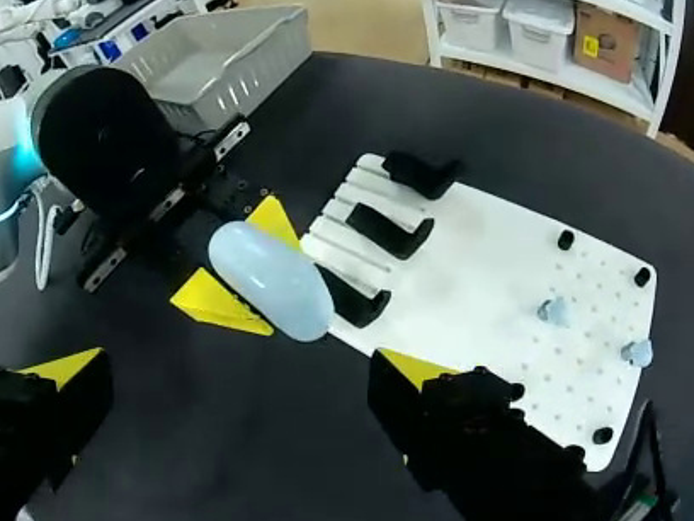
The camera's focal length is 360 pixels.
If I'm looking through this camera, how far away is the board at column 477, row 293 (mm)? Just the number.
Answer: 243
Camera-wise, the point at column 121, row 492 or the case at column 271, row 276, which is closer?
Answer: case at column 271, row 276
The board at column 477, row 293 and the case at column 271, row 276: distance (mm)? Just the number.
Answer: 172
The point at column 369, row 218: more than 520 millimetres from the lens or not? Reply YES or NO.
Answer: NO
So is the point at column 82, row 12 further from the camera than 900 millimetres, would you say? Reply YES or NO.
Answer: YES
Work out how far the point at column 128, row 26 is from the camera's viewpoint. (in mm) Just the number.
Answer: 1190
